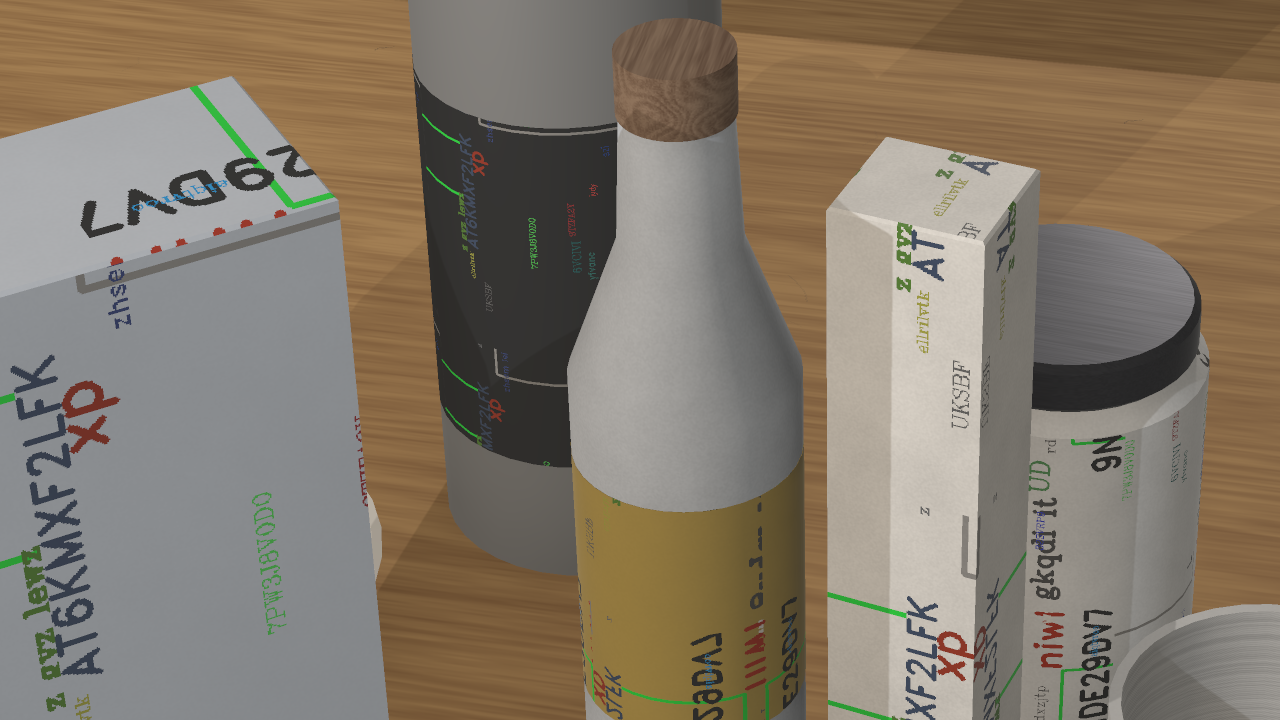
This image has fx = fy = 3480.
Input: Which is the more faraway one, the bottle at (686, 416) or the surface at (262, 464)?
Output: bottle at (686, 416)
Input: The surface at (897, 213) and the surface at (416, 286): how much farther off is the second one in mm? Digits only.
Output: 342
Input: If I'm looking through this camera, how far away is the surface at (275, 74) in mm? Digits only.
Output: 1294
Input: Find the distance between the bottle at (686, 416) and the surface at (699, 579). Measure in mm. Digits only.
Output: 50
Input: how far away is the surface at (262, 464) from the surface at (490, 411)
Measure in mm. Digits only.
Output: 326
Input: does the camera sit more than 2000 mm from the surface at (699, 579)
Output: Nope.
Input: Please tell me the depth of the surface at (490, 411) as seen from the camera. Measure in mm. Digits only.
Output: 1016
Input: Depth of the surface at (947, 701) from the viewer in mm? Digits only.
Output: 902
